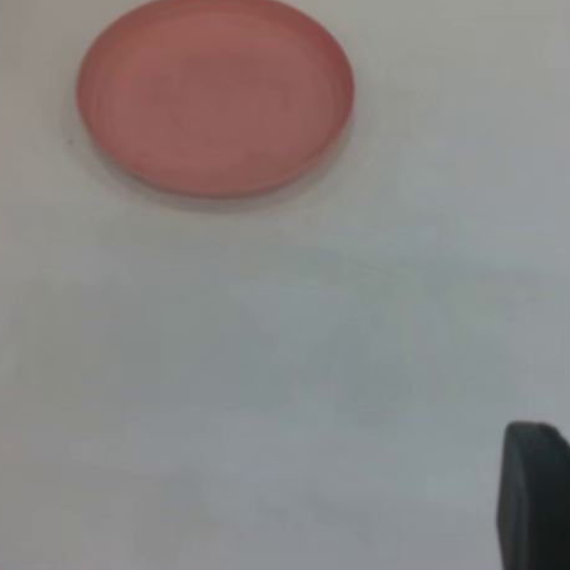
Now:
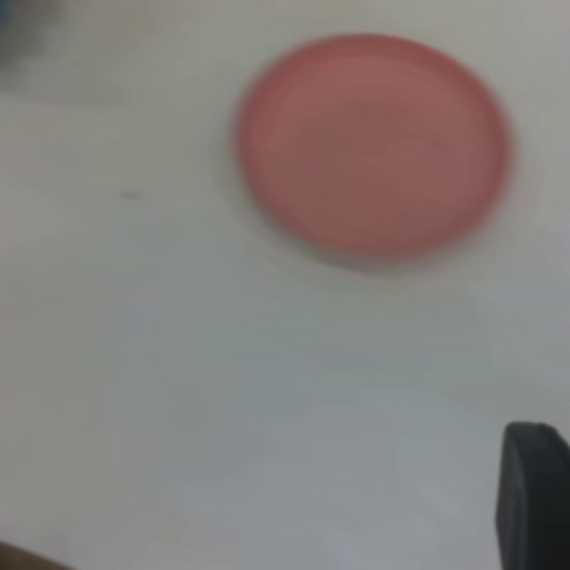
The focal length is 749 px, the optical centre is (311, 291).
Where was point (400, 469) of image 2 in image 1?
[282, 383]
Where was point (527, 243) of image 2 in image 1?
[375, 166]
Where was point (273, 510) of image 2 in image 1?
[162, 441]
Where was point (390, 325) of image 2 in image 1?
[256, 255]
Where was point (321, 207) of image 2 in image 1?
[174, 155]
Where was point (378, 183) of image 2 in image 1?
[227, 127]
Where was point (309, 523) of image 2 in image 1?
[199, 447]
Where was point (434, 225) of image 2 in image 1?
[287, 159]
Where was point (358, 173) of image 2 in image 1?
[207, 120]
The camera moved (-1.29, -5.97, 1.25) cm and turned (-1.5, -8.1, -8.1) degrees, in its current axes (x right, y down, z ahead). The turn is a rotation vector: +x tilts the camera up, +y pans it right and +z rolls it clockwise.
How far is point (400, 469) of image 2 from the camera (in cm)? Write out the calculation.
Match in image 1: (282, 383)
Lens distortion: small
Without the rotation = (282, 383) rotated by (1.5, 8.1, 8.1) degrees = (376, 366)
Parallax in y = 366 - 469 = -103 px
Pixels from centre = 366 - 291 = 75 px
Depth = (focal length · move down - pixels from centre · move ahead) / parallax = (749 · (-5.97) - 75 · 1.25) / (-103) = (-4471.53 - 93.75) / (-103) = -4565.28 / (-103) = 44.3 cm
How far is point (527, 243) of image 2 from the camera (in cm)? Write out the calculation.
Match in image 1: (375, 166)
Lens distortion: small
Without the rotation = (375, 166) rotated by (1.5, 8.1, 8.1) degrees = (503, 161)
Parallax in y = 161 - 243 = -82 px
Pixels from centre = 161 - 291 = -130 px
Depth = (focal length · move down - pixels from centre · move ahead) / parallax = (749 · (-5.97) - (-130) · 1.25) / (-82) = (-4471.53 - (-162.5)) / (-82) = -4309.03 / (-82) = 52.5 cm
